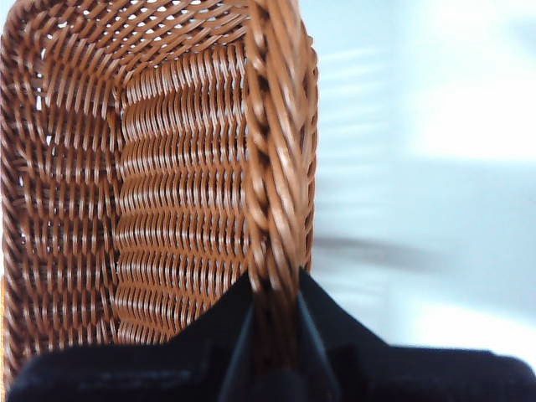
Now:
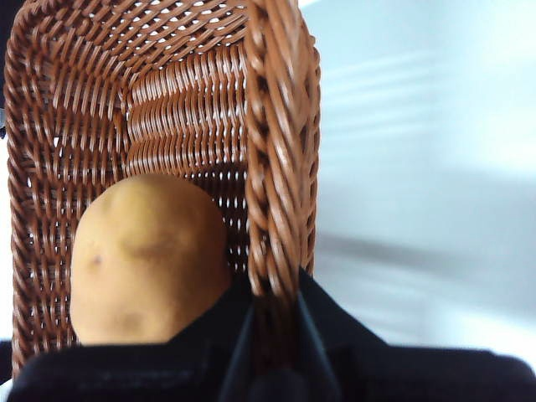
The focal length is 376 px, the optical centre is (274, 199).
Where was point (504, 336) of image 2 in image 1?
[384, 279]
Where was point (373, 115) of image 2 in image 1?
hidden
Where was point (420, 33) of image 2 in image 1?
out of view
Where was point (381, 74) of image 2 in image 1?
hidden
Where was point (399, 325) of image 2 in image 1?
hidden
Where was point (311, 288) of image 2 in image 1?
on the gripper
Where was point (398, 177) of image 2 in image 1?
hidden
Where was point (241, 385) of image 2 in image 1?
on the gripper
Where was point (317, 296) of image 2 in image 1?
on the gripper
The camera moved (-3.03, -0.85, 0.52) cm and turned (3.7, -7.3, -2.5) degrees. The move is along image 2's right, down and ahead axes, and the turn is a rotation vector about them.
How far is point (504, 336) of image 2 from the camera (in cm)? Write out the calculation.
In image 1: (384, 279)
Lens distortion: small
With the camera's turn undone = (384, 279) rotated by (-3.7, 7.3, 2.5) degrees = (436, 315)
Disparity in x = 436 - 504 = -68 px
Pixels from centre = 436 - 274 = 162 px
Depth = (focal length × move right - pixels from centre × move ahead) / disparity = (376 × (-3.03) - 162 × 0.52) / (-68) = (-1139.28 - 84.24) / (-68) = -1223.52 / (-68) = 18.0 cm
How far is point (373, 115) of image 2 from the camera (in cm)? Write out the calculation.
In image 1: hidden, so can't triangulate
Estimated depth ≈ 24.8 cm
